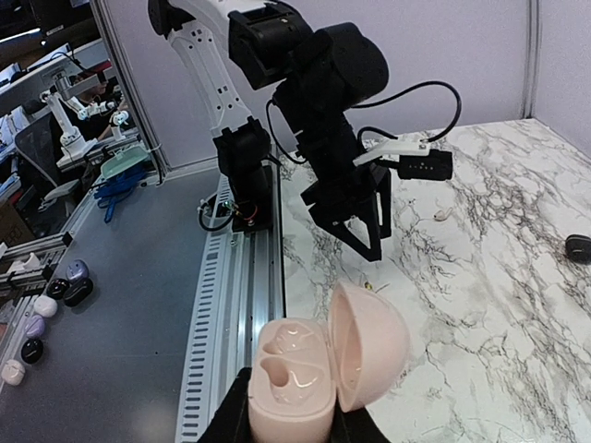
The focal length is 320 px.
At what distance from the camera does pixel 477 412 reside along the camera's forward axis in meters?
0.234

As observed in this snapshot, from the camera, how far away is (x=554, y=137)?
0.566 meters

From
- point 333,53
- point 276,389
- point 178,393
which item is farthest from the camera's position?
point 178,393

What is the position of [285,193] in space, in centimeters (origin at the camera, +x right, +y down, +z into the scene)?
(-0.3, -4.8, 59.2)

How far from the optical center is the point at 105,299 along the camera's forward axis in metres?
0.463

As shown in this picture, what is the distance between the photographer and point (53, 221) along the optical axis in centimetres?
256.8

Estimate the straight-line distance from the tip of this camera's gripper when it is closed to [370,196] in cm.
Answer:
22.4

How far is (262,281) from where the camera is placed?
0.436 metres

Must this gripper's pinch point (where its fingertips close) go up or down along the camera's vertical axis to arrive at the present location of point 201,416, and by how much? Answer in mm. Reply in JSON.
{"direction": "down", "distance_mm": 165}

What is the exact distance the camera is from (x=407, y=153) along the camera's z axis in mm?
274

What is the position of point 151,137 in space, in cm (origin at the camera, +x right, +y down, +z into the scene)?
(-33.3, -19.9, 71.8)

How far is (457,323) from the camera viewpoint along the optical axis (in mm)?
318

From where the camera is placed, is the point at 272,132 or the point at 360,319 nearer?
the point at 360,319

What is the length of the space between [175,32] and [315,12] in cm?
32.1

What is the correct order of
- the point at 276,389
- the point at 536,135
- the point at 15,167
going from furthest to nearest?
the point at 15,167, the point at 536,135, the point at 276,389

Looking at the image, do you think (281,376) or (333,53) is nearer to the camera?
(281,376)

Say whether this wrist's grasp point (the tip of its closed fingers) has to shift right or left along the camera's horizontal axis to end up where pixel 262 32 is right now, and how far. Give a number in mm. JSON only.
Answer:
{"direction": "left", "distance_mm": 25}

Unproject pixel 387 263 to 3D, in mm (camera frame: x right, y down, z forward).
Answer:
(134, 60, 411)

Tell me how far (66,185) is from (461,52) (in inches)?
64.35

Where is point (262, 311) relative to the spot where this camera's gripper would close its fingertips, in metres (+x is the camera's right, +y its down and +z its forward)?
(-0.033, 0.066, 0.301)

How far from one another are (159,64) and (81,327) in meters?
0.562

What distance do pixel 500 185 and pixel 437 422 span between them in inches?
16.77

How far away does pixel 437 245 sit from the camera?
414 mm

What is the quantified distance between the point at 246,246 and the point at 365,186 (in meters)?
0.256

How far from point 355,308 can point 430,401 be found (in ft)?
0.906

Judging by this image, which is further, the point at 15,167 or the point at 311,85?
the point at 15,167

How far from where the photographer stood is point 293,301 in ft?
1.303
